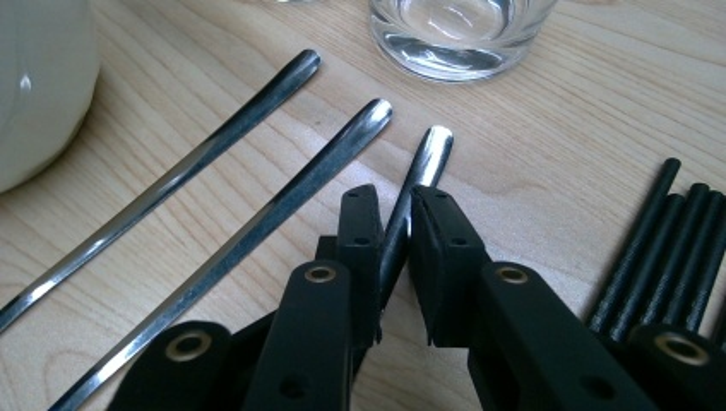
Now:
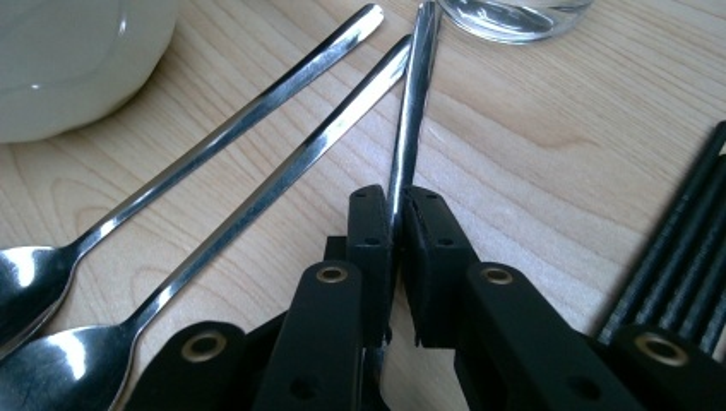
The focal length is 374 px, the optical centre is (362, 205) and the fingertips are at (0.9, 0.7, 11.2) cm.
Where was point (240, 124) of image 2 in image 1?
[171, 183]
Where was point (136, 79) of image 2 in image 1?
[54, 141]
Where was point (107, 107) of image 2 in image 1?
[24, 172]
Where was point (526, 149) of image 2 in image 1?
[471, 197]
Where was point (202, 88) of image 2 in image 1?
[132, 145]
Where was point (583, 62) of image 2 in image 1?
[528, 100]
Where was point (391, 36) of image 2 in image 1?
[331, 81]
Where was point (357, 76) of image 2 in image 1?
[295, 125]
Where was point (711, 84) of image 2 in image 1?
[658, 119]
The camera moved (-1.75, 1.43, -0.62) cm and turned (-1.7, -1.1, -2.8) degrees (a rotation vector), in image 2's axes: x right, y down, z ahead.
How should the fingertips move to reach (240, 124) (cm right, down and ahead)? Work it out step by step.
In image 1: (171, 183)
Lens distortion: small
Corrected for the turn = (171, 183) rotated by (1.7, 1.1, 2.8) degrees = (181, 163)
Disparity in x = 181 - 240 = -59 px
Pixels from centre = 181 - 362 = -181 px
Depth = (focal length * move right - pixels from centre * move ahead) / disparity = (374 * (-1.75) - (-181) * (-0.62)) / (-59) = (-654.5 - 112.22) / (-59) = -766.72 / (-59) = 13.0 cm
Right of the camera = (x - centre x) * depth / focal length = (240 - 362) * 13.0 / 374 = -4.2 cm
Down from the camera = (y - centre y) * depth / focal length = (124 - 205) * 13.0 / 374 = -2.8 cm
Offset = (right, down, depth) - fingertips = (-4.2, -2.8, 13.0) - (0.9, 0.7, 11.2) = (-5.1, -3.5, 1.8) cm
Would the fingertips close on that exact spot? no
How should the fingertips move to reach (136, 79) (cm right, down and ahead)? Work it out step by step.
In image 1: (54, 141)
Lens distortion: small
Corrected for the turn = (54, 141) rotated by (1.7, 1.1, 2.8) degrees = (68, 116)
Disparity in x = 68 - 136 = -68 px
Pixels from centre = 68 - 362 = -294 px
Depth = (focal length * move right - pixels from centre * move ahead) / disparity = (374 * (-1.75) - (-294) * (-0.62)) / (-68) = (-654.5 - 182.28) / (-68) = -836.78 / (-68) = 12.3 cm
Right of the camera = (x - centre x) * depth / focal length = (136 - 362) * 12.3 / 374 = -7.4 cm
Down from the camera = (y - centre y) * depth / focal length = (79 - 205) * 12.3 / 374 = -4.1 cm
Offset = (right, down, depth) - fingertips = (-7.4, -4.1, 12.3) - (0.9, 0.7, 11.2) = (-8.3, -4.8, 1.1) cm
Would the fingertips close on that exact spot? no
